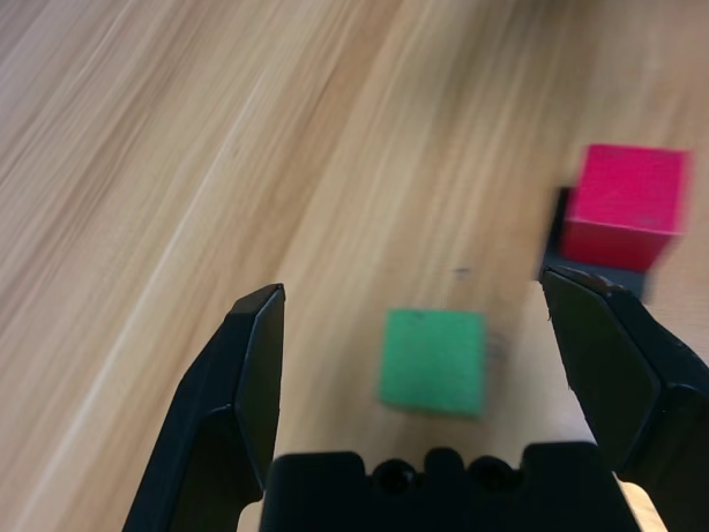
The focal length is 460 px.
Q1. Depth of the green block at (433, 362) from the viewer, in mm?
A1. The green block at (433, 362) sits about 223 millimetres away.

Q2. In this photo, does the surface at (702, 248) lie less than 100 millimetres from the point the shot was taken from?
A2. No

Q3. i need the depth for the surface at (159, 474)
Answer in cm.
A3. It's 6.8 centimetres away.

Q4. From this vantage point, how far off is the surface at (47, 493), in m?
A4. Maybe 0.245 metres.

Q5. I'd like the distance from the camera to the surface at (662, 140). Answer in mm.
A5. I'd estimate 240 millimetres.

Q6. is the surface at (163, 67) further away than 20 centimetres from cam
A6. Yes

